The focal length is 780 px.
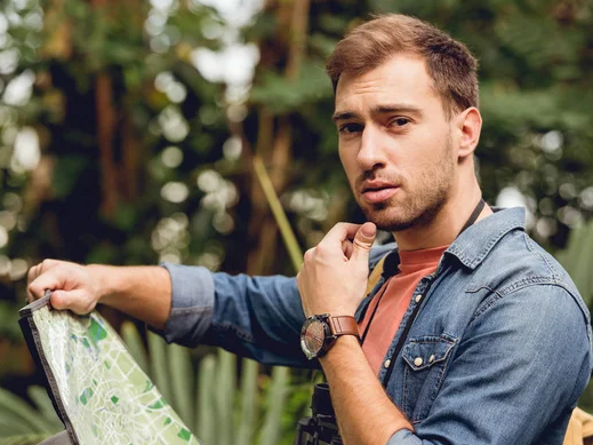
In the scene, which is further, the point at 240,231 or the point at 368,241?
the point at 240,231

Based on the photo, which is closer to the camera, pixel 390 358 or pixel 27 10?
pixel 390 358

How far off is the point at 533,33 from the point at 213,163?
171cm

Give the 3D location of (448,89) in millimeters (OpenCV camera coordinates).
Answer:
(299, -260, 1521)

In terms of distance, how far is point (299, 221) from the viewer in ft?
14.0

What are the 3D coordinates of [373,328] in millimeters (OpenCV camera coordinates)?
(148, 206, 1501)

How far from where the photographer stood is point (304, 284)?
1447 millimetres

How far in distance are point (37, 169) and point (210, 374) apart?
244cm

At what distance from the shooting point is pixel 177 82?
383cm

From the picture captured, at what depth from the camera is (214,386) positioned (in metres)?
2.33

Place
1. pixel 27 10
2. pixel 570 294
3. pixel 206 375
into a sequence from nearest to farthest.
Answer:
pixel 570 294 < pixel 206 375 < pixel 27 10

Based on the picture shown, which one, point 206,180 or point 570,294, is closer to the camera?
point 570,294

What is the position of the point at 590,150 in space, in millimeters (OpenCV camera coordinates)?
(1385, -339, 3642)

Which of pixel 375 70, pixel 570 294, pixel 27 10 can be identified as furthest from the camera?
pixel 27 10

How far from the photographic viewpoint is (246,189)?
4204mm

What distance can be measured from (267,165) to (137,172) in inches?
26.7

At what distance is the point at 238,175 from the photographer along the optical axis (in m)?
4.23

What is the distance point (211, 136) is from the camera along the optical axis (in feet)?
13.3

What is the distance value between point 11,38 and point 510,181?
248 centimetres

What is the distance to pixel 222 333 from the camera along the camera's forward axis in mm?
1909

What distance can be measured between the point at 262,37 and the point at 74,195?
4.15ft

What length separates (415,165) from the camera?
1470mm

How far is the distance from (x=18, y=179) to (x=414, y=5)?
2.28 meters
